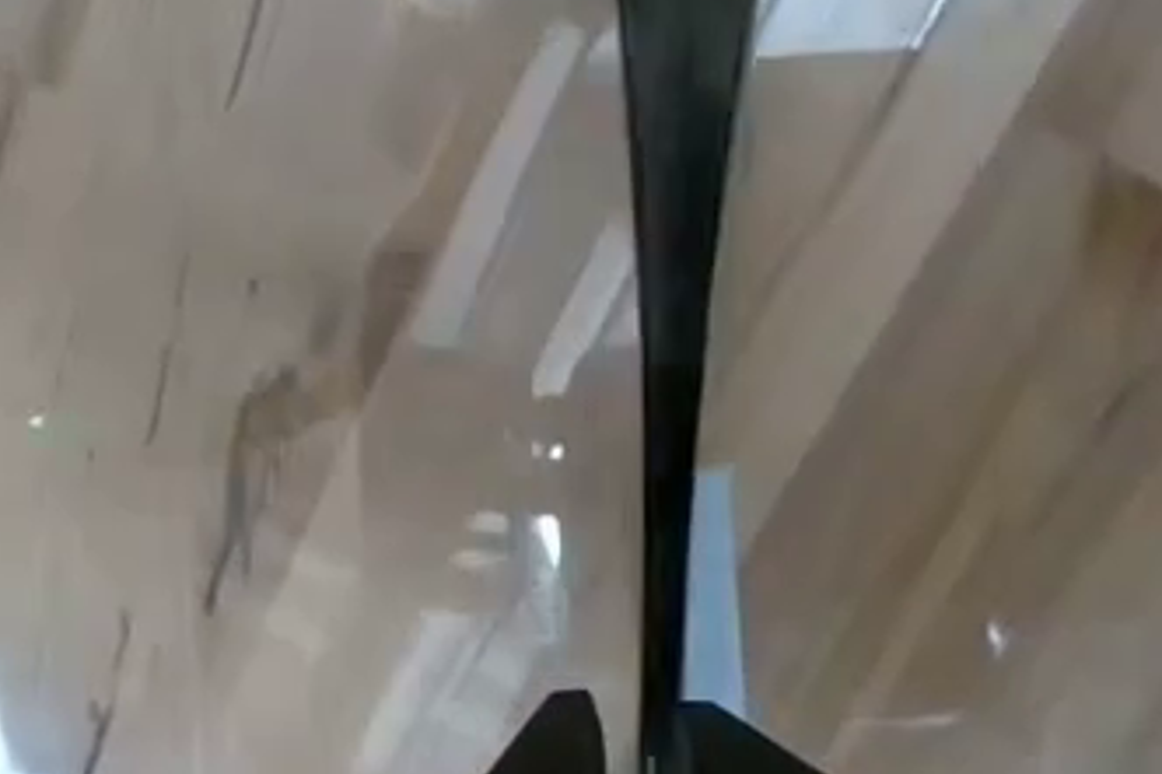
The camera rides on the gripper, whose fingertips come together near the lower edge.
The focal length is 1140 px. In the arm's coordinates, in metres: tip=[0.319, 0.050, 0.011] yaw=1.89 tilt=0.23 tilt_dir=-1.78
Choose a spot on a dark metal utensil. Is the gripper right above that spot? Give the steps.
Dark metal utensil: pixel (673, 306)
Spot straight below the gripper: (681, 671)
Error right in the image ≈ -0.003 m
Error up in the image ≈ 0.040 m
Image right, in the arm's axes = (cos(yaw), sin(yaw)) = (cos(1.89), sin(1.89)) = (-0.314, 0.949)
Image up, in the arm's axes = (-sin(yaw), cos(yaw)) = (-0.949, -0.314)
Move = error right * image right + error up * image up = -0.003 * (-0.314, 0.949) + 0.040 * (-0.949, -0.314) = (-0.037, -0.015) m
New position = tip + move = (0.319, 0.050) + (-0.037, -0.015) = (0.282, 0.035) m
Length of the move = sqrt((-0.037)^2 + (-0.015)^2) = 0.040 m
Lined up (within 0.02 m)? 0.040 >= 0.02, so no
